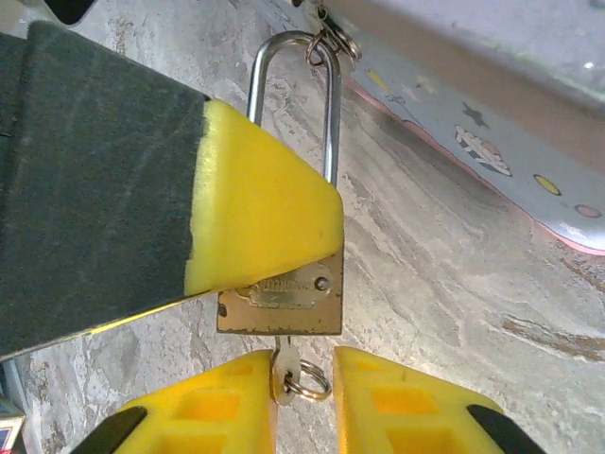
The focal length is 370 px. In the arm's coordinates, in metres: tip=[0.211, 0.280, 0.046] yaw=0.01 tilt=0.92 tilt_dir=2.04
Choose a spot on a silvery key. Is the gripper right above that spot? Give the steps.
Silvery key: pixel (285, 366)
Spot straight below the gripper: (307, 367)
Gap right in the picture ~ -0.002 m
Gap up in the picture ~ 0.000 m
Picture right, in the arm's axes = (cos(yaw), sin(yaw)) = (cos(0.01), sin(0.01)) = (1.000, 0.010)
Picture up, in the arm's axes = (-sin(yaw), cos(yaw)) = (-0.010, 1.000)
Move = gap right * picture right + gap up * picture up = -0.002 * (1.000, 0.010) + 0.000 * (-0.010, 1.000) = (-0.002, 0.000) m
Target = tip + move = (0.211, 0.280) + (-0.002, 0.000) = (0.209, 0.280) m
Length of the move = sqrt((-0.002)**2 + 0.000**2) = 0.002 m
Lined up (within 0.02 m)? 0.002 < 0.02, so yes
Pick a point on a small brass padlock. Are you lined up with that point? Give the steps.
Small brass padlock: pixel (284, 303)
Spot straight below the gripper: (307, 367)
Gap right in the picture ~ 0.003 m
Gap up in the picture ~ 0.014 m
Picture right, in the arm's axes = (cos(yaw), sin(yaw)) = (cos(0.01), sin(0.01)) = (1.000, 0.010)
Picture up, in the arm's axes = (-sin(yaw), cos(yaw)) = (-0.010, 1.000)
Move = gap right * picture right + gap up * picture up = 0.003 * (1.000, 0.010) + 0.014 * (-0.010, 1.000) = (0.003, 0.014) m
Target = tip + move = (0.211, 0.280) + (0.003, 0.014) = (0.214, 0.294) m
Length of the move = sqrt(0.003**2 + 0.014**2) = 0.014 m
Lined up (within 0.02 m)? 0.014 < 0.02, so yes
